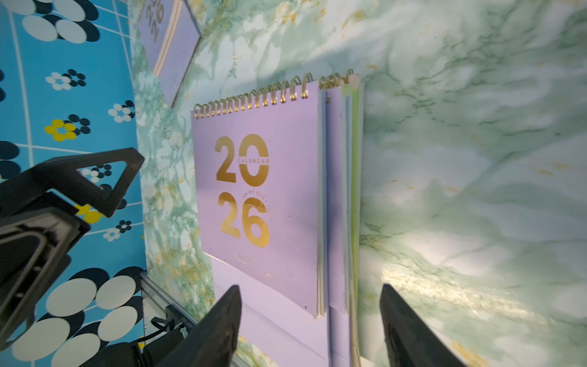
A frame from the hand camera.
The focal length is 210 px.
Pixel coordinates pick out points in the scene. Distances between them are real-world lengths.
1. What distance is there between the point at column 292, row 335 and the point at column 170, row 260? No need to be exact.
39 cm
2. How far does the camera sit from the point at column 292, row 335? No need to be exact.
17 cm
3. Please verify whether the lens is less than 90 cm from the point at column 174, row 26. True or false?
True
